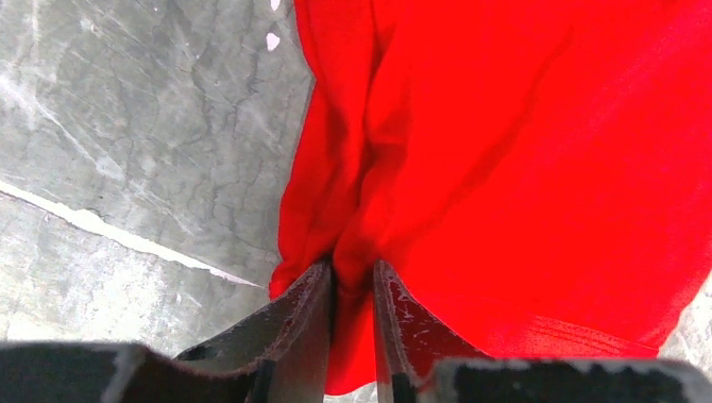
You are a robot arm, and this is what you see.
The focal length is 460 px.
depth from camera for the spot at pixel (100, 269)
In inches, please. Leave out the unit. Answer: 5.3
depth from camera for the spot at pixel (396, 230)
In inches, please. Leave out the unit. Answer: 5.7
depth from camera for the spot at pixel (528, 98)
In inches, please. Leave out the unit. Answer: 5.9
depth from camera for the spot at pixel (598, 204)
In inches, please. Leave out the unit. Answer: 6.4
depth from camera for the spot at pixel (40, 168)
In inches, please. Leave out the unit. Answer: 4.9
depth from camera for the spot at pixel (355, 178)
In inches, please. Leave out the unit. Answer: 5.5
